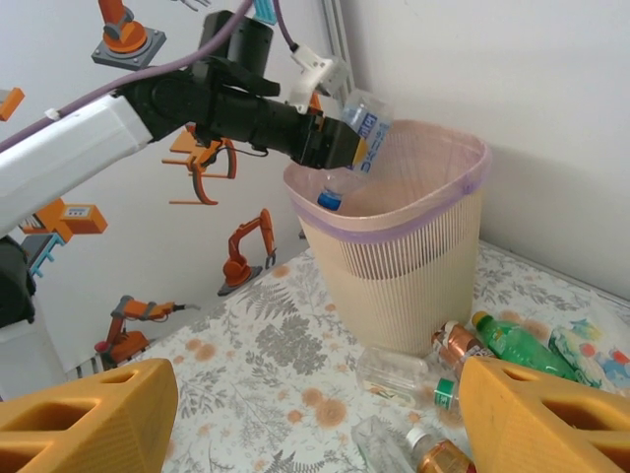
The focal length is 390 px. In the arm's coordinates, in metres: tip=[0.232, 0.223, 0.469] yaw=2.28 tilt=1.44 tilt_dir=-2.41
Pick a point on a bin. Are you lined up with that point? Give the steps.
Bin: pixel (394, 266)
Where the gripper would land if lowered straight down: below the picture
Gap right in the picture ≈ 0.047 m
Gap up in the picture ≈ 0.318 m
Picture right, in the arm's axes = (cos(yaw), sin(yaw)) = (cos(2.28), sin(2.28)) = (-0.651, 0.759)
Picture up, in the arm's axes = (-sin(yaw), cos(yaw)) = (-0.759, -0.651)
Move = gap right * picture right + gap up * picture up = 0.047 * (-0.651, 0.759) + 0.318 * (-0.759, -0.651) = (-0.272, -0.171) m
New position = tip + move = (0.232, 0.223) + (-0.272, -0.171) = (-0.040, 0.052) m
Distance to move = sqrt((-0.272)^2 + (-0.171)^2) = 0.321 m
Lined up (within 0.02 m)? 0.321 >= 0.02, so no
